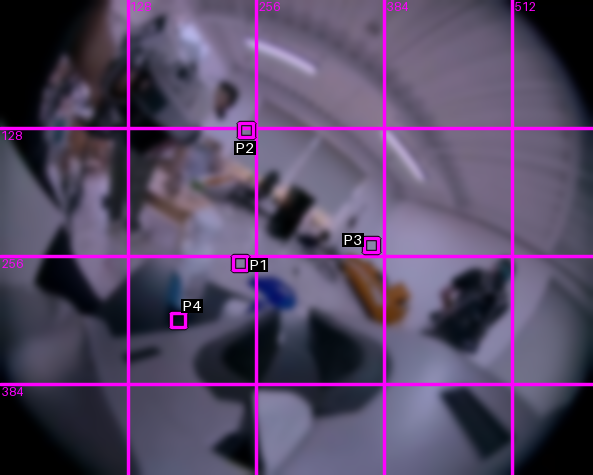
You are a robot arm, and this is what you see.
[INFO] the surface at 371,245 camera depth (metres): 3.72
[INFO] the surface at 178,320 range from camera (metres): 0.17
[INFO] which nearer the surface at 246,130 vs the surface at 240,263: surface at 240,263
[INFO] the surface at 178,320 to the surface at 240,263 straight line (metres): 1.46
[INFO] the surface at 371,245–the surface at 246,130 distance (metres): 4.50
